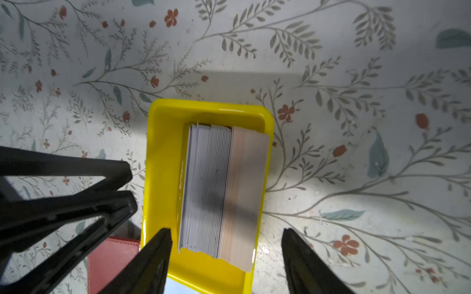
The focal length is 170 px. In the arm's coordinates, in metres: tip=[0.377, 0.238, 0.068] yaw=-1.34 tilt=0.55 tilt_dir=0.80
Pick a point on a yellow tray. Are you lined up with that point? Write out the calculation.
Yellow tray: pixel (208, 275)
Where the gripper would land: (234, 229)
Error right in the picture ≈ -0.024 m
Error up in the picture ≈ -0.043 m
Picture right, in the arm's axes = (cos(yaw), sin(yaw)) = (cos(-1.34), sin(-1.34)) = (0.229, -0.973)
Picture up, in the arm's axes = (-sin(yaw), cos(yaw)) = (0.973, 0.229)
Move = error right * picture right + error up * picture up = -0.024 * (0.229, -0.973) + (-0.043) * (0.973, 0.229) = (-0.047, 0.014) m
New position = tip + move = (0.377, 0.238) + (-0.047, 0.014) = (0.330, 0.252) m
Length of the move = sqrt((-0.047)^2 + 0.014^2) = 0.049 m
Lined up (within 0.02 m)? 0.049 >= 0.02, so no
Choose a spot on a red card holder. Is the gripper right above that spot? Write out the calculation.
Red card holder: pixel (110, 257)
Where the gripper would land: (234, 229)
Error right in the picture ≈ -0.159 m
Error up in the picture ≈ -0.072 m
Picture right, in the arm's axes = (cos(yaw), sin(yaw)) = (cos(-1.34), sin(-1.34)) = (0.229, -0.973)
Picture up, in the arm's axes = (-sin(yaw), cos(yaw)) = (0.973, 0.229)
Move = error right * picture right + error up * picture up = -0.159 * (0.229, -0.973) + (-0.072) * (0.973, 0.229) = (-0.106, 0.138) m
New position = tip + move = (0.377, 0.238) + (-0.106, 0.138) = (0.271, 0.376) m
Length of the move = sqrt((-0.106)^2 + 0.138^2) = 0.174 m
Lined up (within 0.02 m)? 0.174 >= 0.02, so no
